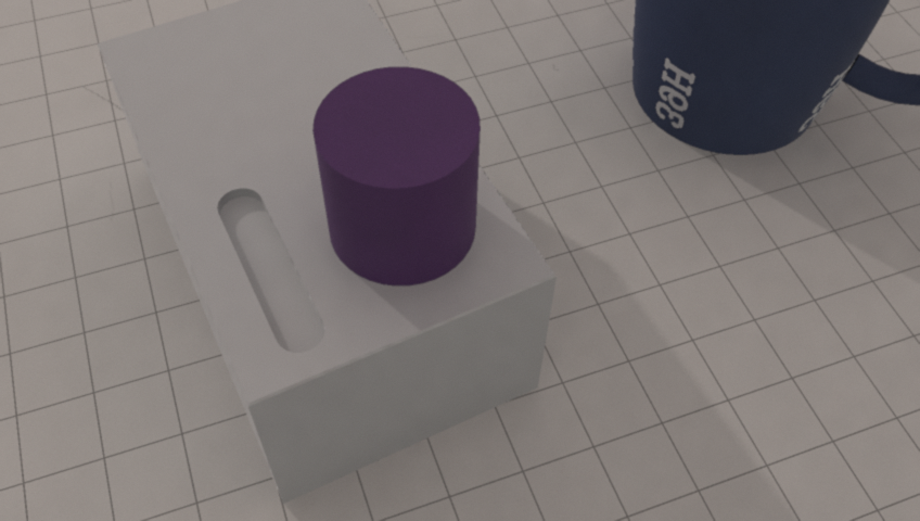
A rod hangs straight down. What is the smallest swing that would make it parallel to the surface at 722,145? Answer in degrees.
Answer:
9
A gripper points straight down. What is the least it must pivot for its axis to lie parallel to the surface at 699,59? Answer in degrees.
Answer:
5
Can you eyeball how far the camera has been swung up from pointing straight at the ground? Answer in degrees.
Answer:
36
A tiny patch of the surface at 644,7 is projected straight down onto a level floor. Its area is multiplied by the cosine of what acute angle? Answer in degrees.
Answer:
85
